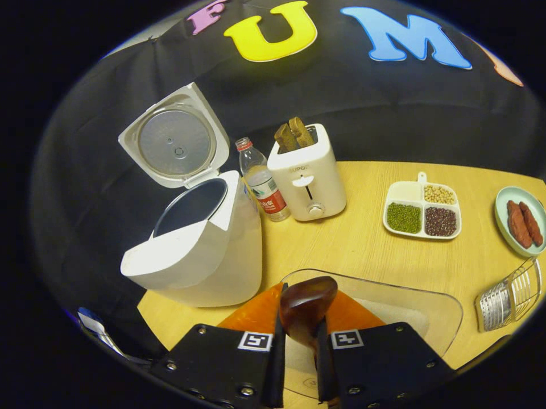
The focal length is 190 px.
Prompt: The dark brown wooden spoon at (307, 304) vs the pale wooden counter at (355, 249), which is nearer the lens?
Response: The dark brown wooden spoon.

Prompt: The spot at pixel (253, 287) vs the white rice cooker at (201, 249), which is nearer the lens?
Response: The white rice cooker at (201, 249).

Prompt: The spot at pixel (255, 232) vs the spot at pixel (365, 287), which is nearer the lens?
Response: The spot at pixel (365, 287).

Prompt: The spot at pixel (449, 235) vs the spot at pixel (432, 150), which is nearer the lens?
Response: The spot at pixel (449, 235).

